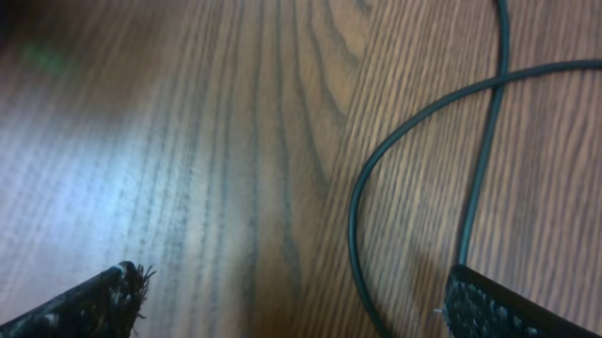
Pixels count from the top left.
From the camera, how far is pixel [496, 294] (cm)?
roughly 7.2 cm

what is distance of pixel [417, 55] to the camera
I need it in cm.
roughly 15.3 cm

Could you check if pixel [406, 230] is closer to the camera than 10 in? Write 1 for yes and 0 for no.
1

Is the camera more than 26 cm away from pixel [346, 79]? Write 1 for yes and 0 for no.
0

